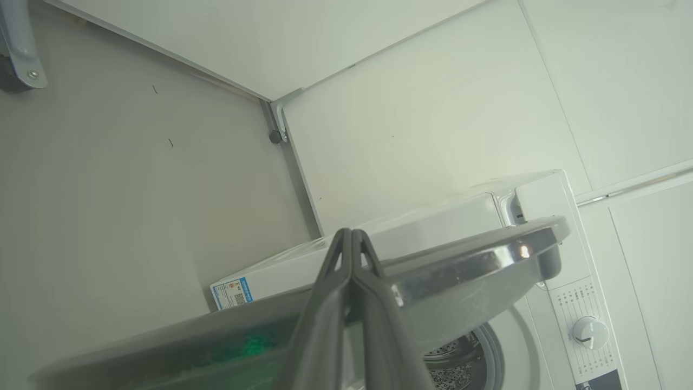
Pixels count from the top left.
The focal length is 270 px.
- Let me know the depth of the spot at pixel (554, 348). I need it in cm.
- I'd say 39.0 centimetres.
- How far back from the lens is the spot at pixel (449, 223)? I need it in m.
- It's about 0.280 metres away.
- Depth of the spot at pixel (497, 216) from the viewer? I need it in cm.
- It's roughly 26.7 centimetres from the lens.
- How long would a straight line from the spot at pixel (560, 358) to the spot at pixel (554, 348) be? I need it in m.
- About 0.018 metres apart.
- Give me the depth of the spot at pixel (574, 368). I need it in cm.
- Somewhere near 38.4 centimetres.
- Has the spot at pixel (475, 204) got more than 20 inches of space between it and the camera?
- No.
